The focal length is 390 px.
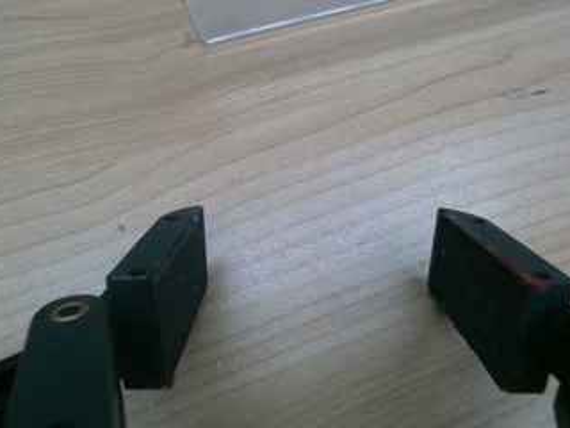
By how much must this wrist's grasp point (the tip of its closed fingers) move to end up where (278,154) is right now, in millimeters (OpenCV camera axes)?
(-11, -26, 17)

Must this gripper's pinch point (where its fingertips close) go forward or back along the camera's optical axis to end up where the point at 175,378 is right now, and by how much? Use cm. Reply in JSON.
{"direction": "back", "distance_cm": 1.8}

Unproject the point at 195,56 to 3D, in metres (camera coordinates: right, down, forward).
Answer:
(-0.036, -0.063, 0.153)

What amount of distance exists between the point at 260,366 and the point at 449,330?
0.164ft

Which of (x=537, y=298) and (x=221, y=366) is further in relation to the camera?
(x=221, y=366)

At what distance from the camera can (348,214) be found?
117 millimetres

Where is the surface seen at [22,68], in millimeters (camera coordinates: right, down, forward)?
(-103, -57, 149)

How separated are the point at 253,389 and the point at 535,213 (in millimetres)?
98

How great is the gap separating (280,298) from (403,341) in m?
0.034

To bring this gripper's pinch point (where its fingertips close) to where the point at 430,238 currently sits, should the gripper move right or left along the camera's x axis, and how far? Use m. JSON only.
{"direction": "right", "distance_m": 0.034}

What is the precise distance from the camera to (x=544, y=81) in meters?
0.147

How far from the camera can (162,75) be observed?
147mm

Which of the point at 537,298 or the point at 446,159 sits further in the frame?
the point at 446,159

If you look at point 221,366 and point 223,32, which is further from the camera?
point 223,32

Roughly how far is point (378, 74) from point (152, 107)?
8.6 centimetres

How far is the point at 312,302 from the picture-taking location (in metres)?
0.104

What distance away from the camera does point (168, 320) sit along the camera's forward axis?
0.224ft

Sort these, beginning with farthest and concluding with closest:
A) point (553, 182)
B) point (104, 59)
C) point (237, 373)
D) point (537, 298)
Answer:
point (104, 59)
point (553, 182)
point (237, 373)
point (537, 298)

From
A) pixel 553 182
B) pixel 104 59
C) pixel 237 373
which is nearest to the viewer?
pixel 237 373

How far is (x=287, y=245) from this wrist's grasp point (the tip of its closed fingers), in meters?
0.009

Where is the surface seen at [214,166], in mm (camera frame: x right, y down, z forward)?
(-23, -15, 126)

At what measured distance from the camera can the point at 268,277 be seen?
0.108 meters

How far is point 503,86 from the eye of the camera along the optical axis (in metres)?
0.146

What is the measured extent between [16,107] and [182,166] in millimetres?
69

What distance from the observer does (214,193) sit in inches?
4.77

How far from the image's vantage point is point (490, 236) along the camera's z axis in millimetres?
76

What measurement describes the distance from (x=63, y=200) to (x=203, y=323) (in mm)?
61
